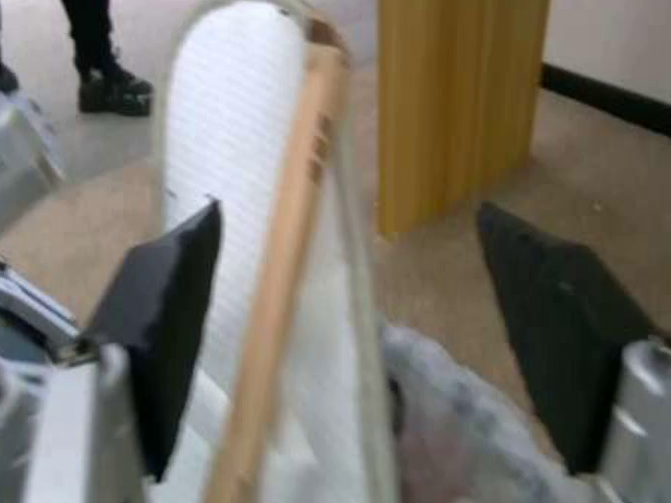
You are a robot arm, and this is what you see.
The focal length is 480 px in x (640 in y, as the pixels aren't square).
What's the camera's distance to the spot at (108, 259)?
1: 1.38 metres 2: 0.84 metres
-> 2
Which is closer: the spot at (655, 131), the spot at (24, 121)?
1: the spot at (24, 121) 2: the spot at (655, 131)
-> 1
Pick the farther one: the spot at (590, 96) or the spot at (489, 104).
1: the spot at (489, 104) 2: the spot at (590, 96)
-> 2
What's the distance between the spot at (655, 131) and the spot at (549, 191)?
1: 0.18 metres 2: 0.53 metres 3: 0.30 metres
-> 3
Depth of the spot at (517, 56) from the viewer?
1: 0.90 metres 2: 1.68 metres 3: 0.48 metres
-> 1
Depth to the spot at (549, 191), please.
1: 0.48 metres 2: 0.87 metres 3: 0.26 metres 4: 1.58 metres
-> 2
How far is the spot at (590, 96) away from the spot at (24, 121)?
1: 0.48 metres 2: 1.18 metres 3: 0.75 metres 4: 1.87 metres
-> 2
